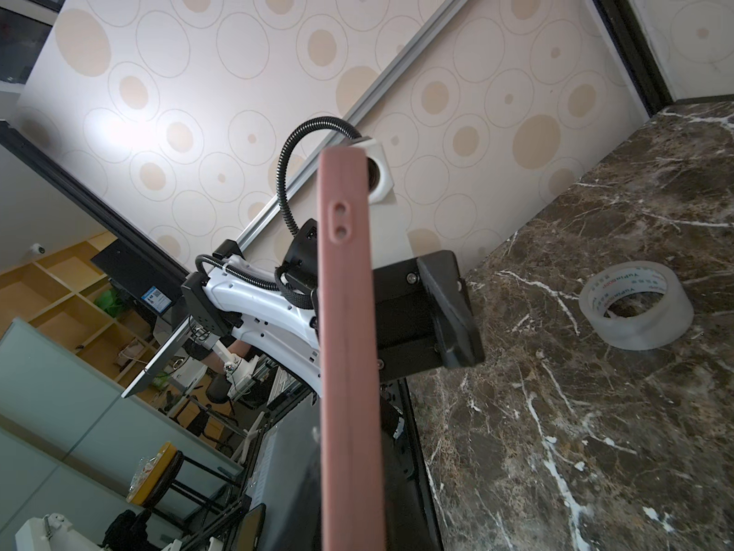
(1) Distance of point <138, 199> from the lens, in centimeters? Return JSON.
Solution: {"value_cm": 69.2}
(2) Tell me how far into the scene point <63, 40> sits, measured from the camera. (Unit: centimeters) Return JSON.
Solution: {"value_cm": 57.2}
(3) i need the depth for point <332, 53>
(Unit: centimeters) Return JSON.
Solution: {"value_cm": 61.4}
(4) Quick one: depth of point <645, 321>, in centimeters? Return JSON.
Solution: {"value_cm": 36.1}
(5) Given point <154, 119> and point <168, 464>, return the one closer to the camera. Return JSON.
Solution: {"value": "point <154, 119>"}
(6) Give me the depth of point <336, 105>. (Unit: centimeters) Return JSON.
Solution: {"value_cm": 65.0}
(7) Now find how far point <336, 105> is from point <645, 321>. (Unit: centimeters) Return JSON.
Solution: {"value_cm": 61.1}
